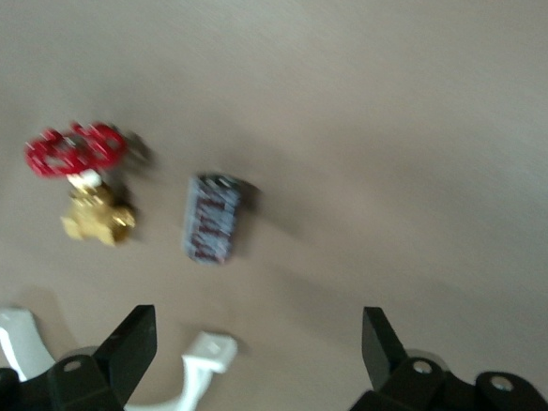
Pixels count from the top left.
In the image, the sideways direction toward the dark block at 211,216 for the gripper is left.
Of the red-handled brass valve at 78,181 and the white clip at 199,364, the object farther from the gripper's fingertips is the red-handled brass valve.
Gripper direction (vertical, image) to get closer to the dark block at 211,216: up.
